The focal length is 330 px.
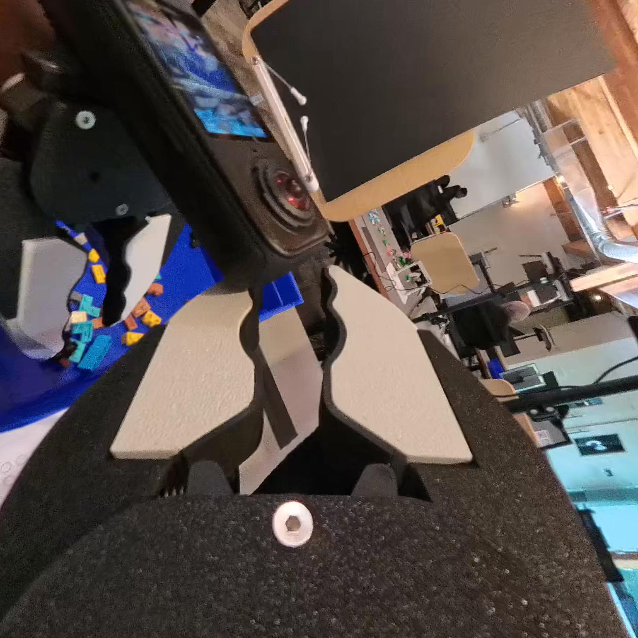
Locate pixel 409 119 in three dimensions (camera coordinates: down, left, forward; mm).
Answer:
(-277, -121, 445)

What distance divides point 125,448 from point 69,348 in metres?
0.22

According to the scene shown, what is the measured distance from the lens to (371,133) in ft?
1.49

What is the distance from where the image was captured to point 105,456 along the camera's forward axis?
0.200 feet

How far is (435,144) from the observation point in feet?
1.46

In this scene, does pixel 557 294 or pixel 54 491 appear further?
pixel 557 294

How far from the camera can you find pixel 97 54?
0.271 feet

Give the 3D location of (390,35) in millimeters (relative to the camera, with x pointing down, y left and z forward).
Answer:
(-392, -96, 433)

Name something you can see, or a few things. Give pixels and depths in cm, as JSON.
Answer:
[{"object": "bin", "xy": [3, 380], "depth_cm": 20.3}]

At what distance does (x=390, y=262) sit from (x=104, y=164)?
188.3cm

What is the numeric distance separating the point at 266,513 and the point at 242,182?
3.03 inches

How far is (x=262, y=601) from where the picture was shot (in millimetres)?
45

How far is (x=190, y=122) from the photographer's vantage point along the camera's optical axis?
8.2 cm

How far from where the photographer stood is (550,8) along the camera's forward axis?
43.8 cm

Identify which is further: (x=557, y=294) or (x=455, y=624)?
(x=557, y=294)

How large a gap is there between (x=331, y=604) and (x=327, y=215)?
18.95 inches

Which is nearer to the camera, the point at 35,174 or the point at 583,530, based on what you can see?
the point at 583,530

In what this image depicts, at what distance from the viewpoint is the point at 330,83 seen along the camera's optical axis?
44.9 centimetres
